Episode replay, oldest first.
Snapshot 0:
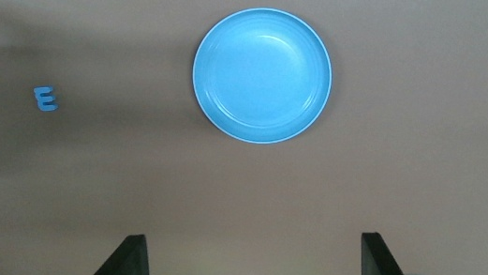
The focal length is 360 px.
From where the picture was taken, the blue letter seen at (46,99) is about 21.1in away.
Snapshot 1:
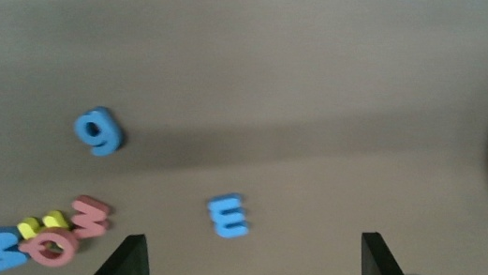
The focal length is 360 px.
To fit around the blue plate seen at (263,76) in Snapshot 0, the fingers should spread 7.8in.
